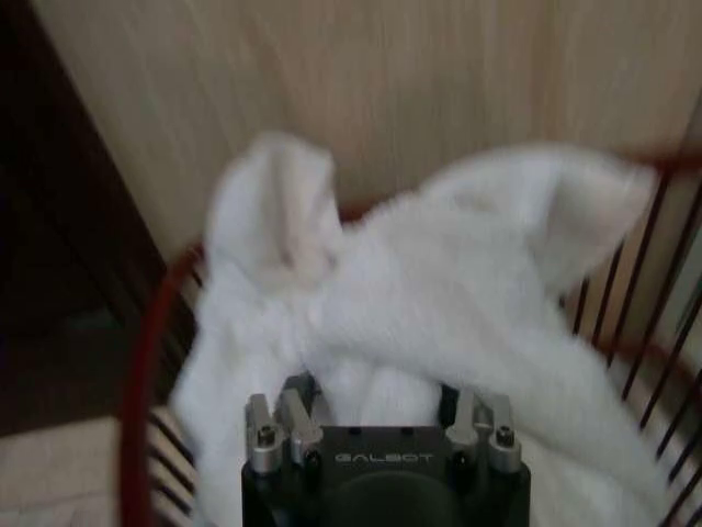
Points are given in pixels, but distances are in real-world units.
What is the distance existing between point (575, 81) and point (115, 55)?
352 mm

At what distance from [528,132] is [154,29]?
296 millimetres

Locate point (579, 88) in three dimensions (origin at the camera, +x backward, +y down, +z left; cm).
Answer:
(-28.3, -10.8, -18.0)

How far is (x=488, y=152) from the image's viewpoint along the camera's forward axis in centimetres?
30.5

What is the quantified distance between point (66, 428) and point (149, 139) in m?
0.636

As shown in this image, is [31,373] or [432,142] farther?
[31,373]

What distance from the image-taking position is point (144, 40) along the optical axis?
252 mm

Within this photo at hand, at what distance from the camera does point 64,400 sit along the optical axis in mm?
635

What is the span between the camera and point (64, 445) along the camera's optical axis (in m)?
0.665

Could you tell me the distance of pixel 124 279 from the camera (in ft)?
1.102

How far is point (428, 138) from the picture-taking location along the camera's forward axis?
0.297 m

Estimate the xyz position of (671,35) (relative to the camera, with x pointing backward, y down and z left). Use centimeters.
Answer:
(-26.7, -13.2, -24.0)

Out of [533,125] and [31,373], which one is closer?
[533,125]

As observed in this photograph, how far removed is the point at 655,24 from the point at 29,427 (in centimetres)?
101.6

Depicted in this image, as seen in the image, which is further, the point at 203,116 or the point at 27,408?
the point at 27,408

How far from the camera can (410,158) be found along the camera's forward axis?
304mm

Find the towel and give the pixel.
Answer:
(439, 284)

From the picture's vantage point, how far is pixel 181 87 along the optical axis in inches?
10.60
